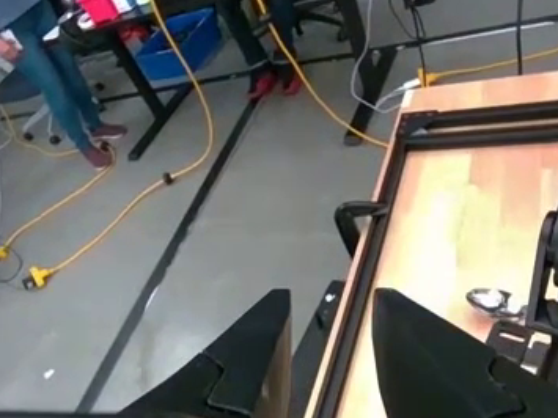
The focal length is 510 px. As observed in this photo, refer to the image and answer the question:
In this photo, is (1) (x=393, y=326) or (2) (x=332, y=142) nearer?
(1) (x=393, y=326)

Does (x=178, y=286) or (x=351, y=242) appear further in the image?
(x=178, y=286)

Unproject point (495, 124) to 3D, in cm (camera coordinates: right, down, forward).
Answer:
(33.9, -13.1, 80.4)

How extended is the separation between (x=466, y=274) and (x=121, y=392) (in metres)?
1.565

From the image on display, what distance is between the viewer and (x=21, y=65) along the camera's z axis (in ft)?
8.753

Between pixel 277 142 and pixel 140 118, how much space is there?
124.5cm

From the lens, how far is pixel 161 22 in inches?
95.33

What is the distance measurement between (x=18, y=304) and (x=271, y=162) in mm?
1432

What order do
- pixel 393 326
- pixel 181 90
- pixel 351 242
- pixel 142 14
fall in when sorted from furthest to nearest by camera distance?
1. pixel 181 90
2. pixel 142 14
3. pixel 351 242
4. pixel 393 326

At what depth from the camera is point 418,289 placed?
2.141 ft

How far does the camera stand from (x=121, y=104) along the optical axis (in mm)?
3698

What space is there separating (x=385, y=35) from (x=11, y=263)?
2347 mm

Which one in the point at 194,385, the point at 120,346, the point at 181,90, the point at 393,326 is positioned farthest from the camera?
the point at 181,90

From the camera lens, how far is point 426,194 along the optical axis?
2.515 feet

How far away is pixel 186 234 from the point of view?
2362 millimetres

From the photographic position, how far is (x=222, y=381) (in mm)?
65

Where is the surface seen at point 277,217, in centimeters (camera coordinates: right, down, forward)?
(-0.8, 3.9, 220.6)

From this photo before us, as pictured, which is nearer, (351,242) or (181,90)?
(351,242)

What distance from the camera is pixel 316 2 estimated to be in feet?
9.208

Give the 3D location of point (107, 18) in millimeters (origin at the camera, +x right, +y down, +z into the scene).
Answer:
(-798, -888, 2379)

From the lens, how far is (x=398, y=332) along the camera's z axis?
8.6 centimetres

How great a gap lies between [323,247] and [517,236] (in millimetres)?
1339

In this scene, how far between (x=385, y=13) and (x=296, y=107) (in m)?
0.665
